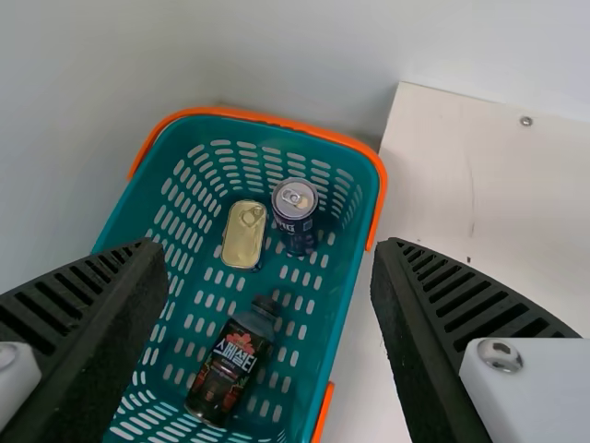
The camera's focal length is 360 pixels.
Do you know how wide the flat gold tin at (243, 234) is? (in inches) 2 in
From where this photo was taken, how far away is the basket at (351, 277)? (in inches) 13 in
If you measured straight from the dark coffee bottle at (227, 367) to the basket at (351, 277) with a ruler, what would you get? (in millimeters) 213 mm
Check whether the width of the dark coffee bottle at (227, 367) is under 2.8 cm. No
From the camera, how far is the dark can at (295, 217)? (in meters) 0.41 m
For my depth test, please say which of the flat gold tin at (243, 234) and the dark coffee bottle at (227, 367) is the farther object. The flat gold tin
